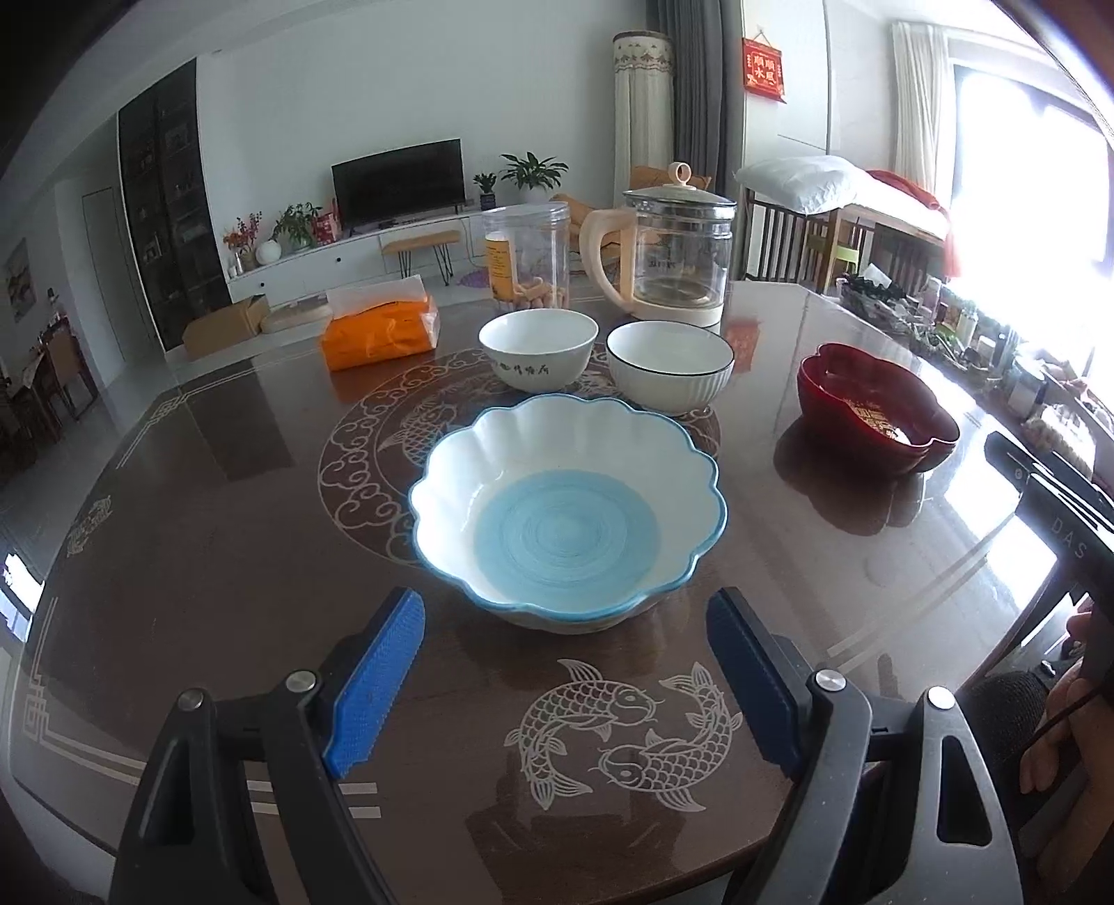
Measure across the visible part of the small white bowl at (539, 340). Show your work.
Real size ≈ 9.3 cm
Edge pixels: (484, 350), (590, 350)
Apparent size = 590 - 484 = 106 px
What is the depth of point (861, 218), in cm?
202.9
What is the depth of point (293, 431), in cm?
38.1
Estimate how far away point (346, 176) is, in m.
2.004
